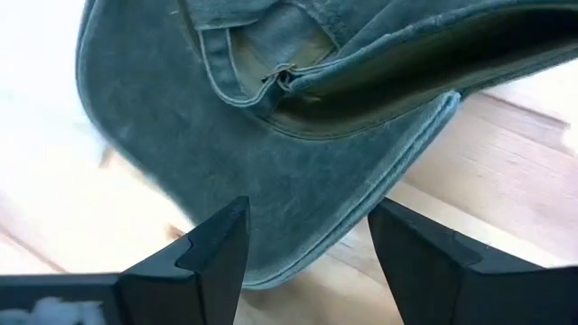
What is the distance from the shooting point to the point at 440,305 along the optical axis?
2.61 inches

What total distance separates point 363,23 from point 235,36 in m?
0.07

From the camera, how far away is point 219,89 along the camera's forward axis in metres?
0.16

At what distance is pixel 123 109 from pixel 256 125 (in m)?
0.08

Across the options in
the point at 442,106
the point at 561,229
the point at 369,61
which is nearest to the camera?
the point at 442,106

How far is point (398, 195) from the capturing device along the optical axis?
156 mm

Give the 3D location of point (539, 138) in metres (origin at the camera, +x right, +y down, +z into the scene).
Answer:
(0.123, -0.011, 0.141)

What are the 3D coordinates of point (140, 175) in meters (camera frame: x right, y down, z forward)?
(-0.094, 0.009, 0.187)

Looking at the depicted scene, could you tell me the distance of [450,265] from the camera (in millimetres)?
63

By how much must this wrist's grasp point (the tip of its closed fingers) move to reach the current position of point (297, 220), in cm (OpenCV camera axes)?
(-0.6, 0.6, 1.5)

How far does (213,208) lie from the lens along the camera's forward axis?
167 millimetres

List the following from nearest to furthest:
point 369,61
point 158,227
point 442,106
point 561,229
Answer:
point 442,106, point 369,61, point 561,229, point 158,227

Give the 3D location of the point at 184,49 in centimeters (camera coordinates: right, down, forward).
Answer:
(-5.7, -6.3, 16.3)

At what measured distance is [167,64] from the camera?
0.543 ft

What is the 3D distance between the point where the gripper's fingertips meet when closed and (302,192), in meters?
0.02

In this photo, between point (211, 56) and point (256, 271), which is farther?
point (211, 56)

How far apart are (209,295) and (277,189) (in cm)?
7.8

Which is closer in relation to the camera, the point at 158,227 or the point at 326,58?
the point at 326,58

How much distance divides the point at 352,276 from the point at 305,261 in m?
0.06

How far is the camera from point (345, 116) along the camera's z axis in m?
0.13

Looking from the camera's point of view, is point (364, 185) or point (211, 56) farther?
point (211, 56)

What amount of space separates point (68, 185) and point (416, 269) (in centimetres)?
22.3

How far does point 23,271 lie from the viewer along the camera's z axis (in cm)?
21.1

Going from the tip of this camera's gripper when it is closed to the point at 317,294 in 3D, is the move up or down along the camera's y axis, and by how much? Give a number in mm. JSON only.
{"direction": "down", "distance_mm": 57}

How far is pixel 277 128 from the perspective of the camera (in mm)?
149

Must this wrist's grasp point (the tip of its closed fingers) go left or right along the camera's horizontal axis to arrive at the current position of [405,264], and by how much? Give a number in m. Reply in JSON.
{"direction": "right", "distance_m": 0.022}

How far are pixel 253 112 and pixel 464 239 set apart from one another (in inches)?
4.38
